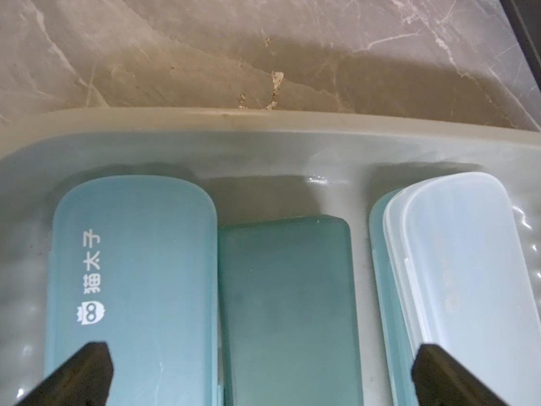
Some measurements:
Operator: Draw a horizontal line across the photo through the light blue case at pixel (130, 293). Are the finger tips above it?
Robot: No.
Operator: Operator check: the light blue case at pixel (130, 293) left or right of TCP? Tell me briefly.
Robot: Looks like left.
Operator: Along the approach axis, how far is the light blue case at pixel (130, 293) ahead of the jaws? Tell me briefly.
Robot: That'd be 4.6 centimeters.
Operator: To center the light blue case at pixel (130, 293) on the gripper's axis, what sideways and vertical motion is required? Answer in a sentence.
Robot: The gripper should go 5.7 centimeters to the left and 2.0 centimeters down.
